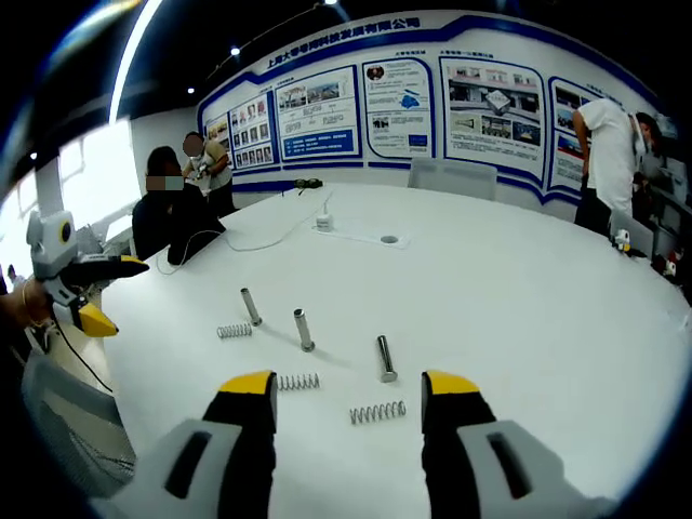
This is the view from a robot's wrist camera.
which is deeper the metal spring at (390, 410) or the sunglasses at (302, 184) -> the sunglasses
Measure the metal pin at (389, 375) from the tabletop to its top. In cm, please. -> approximately 1.6 cm
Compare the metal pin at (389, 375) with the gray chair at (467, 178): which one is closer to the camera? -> the metal pin
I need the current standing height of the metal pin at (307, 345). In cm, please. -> approximately 5.7 cm
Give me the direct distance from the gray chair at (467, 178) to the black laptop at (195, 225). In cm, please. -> approximately 107.2 cm
